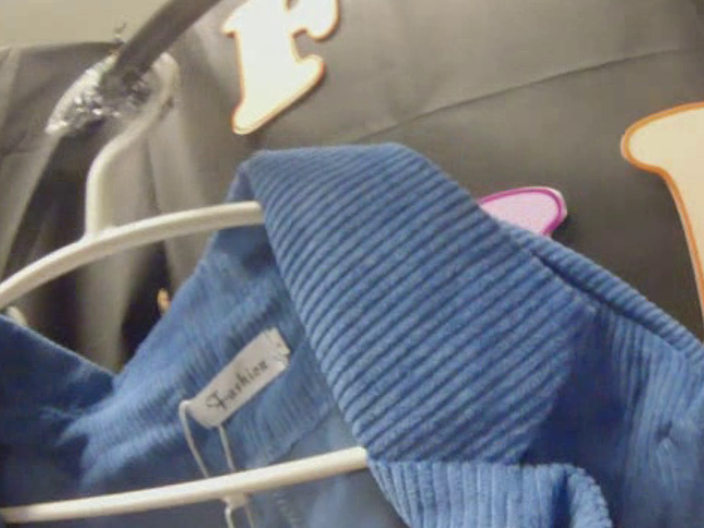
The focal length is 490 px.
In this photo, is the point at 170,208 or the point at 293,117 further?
the point at 170,208

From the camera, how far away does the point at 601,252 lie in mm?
392

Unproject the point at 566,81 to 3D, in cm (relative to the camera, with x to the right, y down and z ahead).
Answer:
(19.5, -22.3, 42.2)

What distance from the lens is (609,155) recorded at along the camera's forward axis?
39.3 centimetres

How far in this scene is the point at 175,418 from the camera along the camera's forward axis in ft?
0.513

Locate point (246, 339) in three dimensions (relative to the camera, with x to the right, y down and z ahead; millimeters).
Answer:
(-35, 26, 151)

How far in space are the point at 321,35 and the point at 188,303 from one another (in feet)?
1.907

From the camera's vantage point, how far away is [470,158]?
1.541 ft

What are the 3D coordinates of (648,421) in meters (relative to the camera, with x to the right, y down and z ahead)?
(0.080, 0.049, 0.104)

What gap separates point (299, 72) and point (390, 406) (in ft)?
2.058

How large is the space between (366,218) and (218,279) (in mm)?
69

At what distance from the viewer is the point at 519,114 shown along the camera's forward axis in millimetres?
446

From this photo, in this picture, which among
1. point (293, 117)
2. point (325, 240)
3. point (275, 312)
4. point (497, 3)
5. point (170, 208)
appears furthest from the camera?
point (170, 208)

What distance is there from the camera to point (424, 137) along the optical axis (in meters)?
0.501

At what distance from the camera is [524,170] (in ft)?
1.437

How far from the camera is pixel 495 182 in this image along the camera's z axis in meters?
0.453

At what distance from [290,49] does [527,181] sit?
17.19 inches

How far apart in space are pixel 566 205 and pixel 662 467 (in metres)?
0.358

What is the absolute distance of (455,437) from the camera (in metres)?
0.099

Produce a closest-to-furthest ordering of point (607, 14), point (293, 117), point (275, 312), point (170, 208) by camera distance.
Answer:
point (275, 312) < point (607, 14) < point (293, 117) < point (170, 208)

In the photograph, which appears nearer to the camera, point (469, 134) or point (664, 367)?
point (664, 367)

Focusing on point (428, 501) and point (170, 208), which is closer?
point (428, 501)

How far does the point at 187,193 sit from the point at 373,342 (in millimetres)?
688
